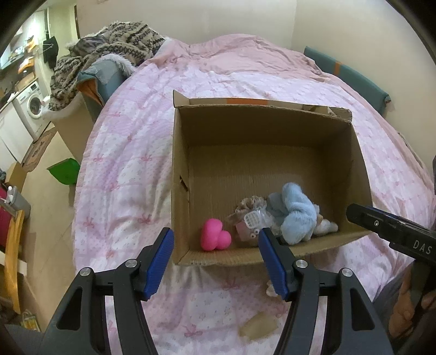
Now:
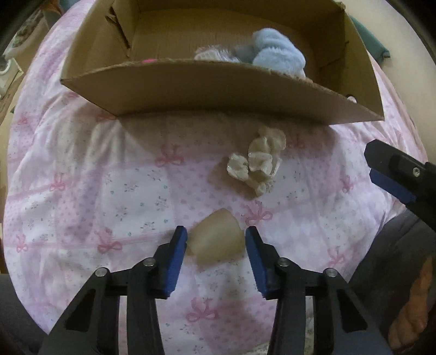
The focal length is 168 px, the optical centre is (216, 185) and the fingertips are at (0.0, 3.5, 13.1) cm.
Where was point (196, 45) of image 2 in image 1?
[239, 192]
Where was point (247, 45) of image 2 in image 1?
[277, 193]
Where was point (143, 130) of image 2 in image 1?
[212, 267]
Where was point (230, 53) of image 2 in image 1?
[265, 204]
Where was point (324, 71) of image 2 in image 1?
[334, 189]
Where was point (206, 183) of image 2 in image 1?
[253, 297]
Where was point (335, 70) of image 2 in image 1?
[342, 187]
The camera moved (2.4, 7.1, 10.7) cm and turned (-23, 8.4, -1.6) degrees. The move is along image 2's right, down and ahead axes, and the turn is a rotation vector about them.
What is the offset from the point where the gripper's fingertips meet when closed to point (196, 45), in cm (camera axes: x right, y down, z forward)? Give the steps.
In image 1: (239, 192)
Lens distortion: too large to triangulate
Estimated depth ~ 14.7 cm
Right of the camera ~ -2.4 cm
Down from the camera ~ -16.7 cm
From the fingertips = (right, down, depth) - fingertips = (-2.4, -16.7, 14.7) - (0.0, 3.5, 13.1) = (-2.4, -20.2, 1.6) cm
Between the fingers? no
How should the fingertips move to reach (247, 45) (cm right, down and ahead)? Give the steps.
In image 1: (277, 193)
Lens distortion: too large to triangulate
Estimated depth ~ 13.6 cm
Right of the camera ~ 3.4 cm
Down from the camera ~ -15.5 cm
From the fingertips = (right, down, depth) - fingertips = (3.4, -15.5, 13.6) - (0.0, 3.5, 13.1) = (3.4, -19.0, 0.5) cm
Between the fingers? no
